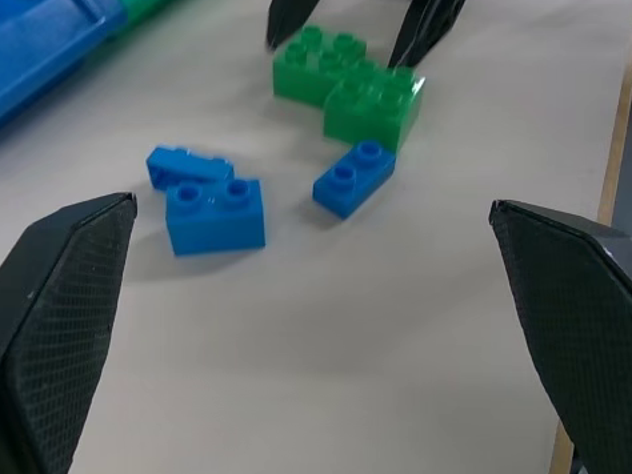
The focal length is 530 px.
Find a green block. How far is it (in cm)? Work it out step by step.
Pixel: (311, 65)
Endpoints: (276, 95), (353, 36)
Span in pixels = √((353 - 276)² + (95 - 36)²) = 97 px
Real span ≈ 4.2 cm
Distance from the camera = focal length × real span / span in pixels = 530 × 4.2 / 97 = 22.9 cm
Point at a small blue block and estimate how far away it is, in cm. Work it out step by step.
Pixel: (367, 165)
Endpoints: (324, 206), (384, 149)
Span in pixels = √((384 - 324)² + (206 - 149)²) = 83 px
Real span ≈ 3.1 cm
Distance from the camera = focal length × real span / span in pixels = 530 × 3.1 / 83 = 19.8 cm
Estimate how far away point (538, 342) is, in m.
0.086
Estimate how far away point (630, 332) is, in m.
0.065
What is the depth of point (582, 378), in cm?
7.3
